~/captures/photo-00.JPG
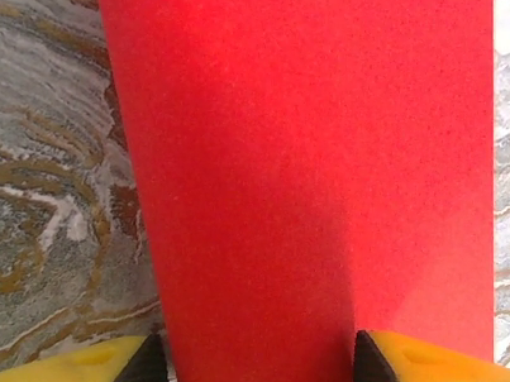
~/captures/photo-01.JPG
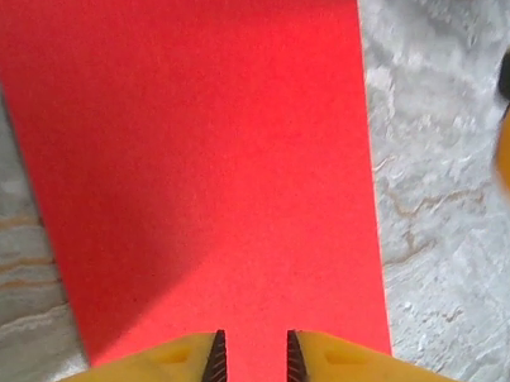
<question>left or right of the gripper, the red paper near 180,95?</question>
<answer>left</answer>
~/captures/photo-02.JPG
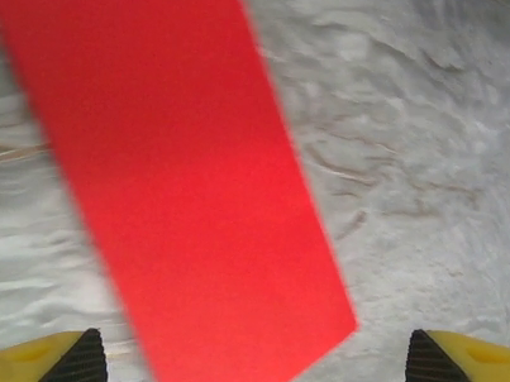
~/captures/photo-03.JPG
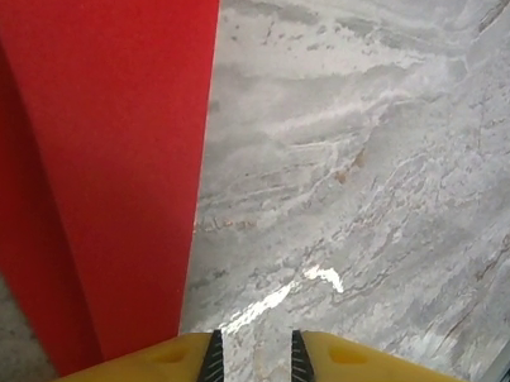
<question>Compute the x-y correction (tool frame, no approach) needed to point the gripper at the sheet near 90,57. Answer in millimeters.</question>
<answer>left 23, up 57</answer>
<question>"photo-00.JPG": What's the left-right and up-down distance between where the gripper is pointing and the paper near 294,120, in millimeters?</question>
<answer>right 6, up 42</answer>
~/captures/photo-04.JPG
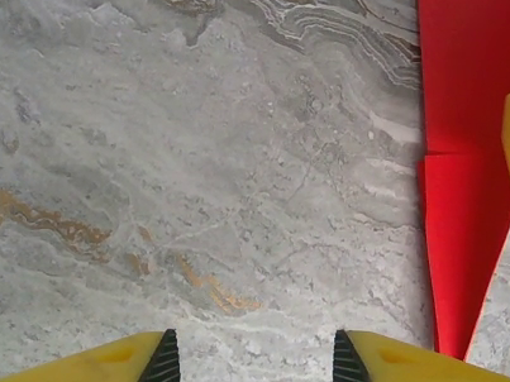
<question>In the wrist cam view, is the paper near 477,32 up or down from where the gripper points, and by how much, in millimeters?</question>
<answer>up 36</answer>
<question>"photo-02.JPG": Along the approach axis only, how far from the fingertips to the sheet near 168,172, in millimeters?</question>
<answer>107</answer>
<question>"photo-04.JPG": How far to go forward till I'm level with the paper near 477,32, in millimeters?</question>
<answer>139</answer>
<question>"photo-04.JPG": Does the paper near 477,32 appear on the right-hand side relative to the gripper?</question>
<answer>yes</answer>
